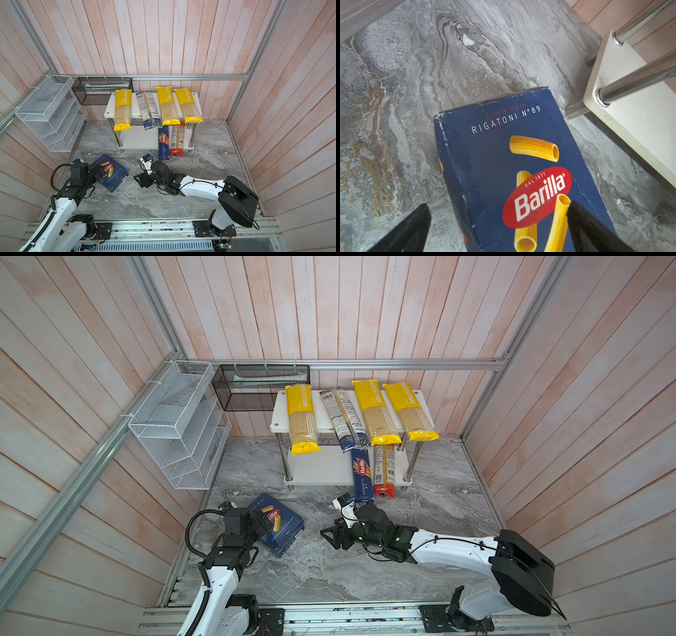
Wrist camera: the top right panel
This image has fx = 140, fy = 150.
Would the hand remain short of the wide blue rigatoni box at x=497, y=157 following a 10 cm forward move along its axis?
no
